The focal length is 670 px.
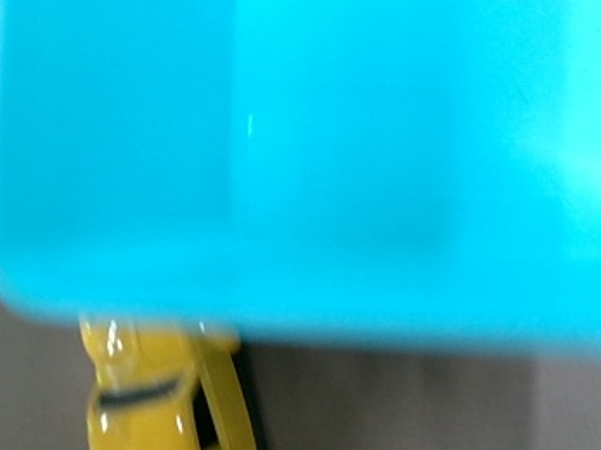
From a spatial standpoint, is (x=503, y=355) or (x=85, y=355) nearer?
(x=503, y=355)

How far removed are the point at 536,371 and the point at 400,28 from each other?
11.4cm

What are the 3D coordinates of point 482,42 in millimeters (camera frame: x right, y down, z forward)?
(56, -56, 202)

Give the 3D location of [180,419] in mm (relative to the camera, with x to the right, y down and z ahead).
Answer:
(-35, 58, 201)

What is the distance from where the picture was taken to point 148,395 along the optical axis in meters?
0.20

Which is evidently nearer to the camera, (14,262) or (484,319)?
(14,262)

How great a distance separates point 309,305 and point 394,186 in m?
0.06

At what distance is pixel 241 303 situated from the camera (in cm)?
15.0

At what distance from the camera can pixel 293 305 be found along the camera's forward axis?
16.0 centimetres

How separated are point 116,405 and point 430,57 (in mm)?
143

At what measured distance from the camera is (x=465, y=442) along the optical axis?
0.21 meters

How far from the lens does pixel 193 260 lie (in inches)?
7.44

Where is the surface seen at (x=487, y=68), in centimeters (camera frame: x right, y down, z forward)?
(5.7, -4.8, 20.2)

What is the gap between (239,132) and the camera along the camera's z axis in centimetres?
22.2

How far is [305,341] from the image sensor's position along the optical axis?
0.22 metres

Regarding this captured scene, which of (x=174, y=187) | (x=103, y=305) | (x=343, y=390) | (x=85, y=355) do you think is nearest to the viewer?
(x=103, y=305)

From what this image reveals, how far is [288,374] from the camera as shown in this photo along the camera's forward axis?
224mm

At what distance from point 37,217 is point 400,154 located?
11.0 cm

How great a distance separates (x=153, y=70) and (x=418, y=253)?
9.4 centimetres

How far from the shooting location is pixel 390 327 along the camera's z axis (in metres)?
0.21

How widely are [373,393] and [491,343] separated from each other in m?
0.04

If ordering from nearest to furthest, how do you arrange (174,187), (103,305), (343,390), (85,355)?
(103,305) < (174,187) < (343,390) < (85,355)

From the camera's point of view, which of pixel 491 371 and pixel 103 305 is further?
pixel 491 371
